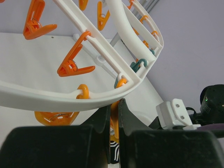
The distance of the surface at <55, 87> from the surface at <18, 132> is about 50.6 centimeters.
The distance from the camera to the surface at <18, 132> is 3.4 centimeters.
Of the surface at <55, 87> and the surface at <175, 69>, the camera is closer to the surface at <55, 87>.
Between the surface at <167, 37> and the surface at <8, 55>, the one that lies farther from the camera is the surface at <167, 37>.
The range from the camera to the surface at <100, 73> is 67.2 centimeters.
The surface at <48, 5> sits 51.3 centimeters from the camera.
